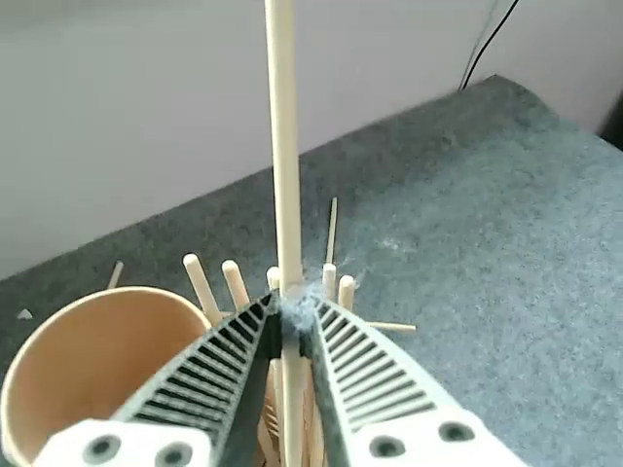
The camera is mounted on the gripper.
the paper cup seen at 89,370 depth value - 7.7 in
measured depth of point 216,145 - 17.0 in
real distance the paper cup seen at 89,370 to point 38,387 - 1.1 in
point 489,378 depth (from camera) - 13.7 in
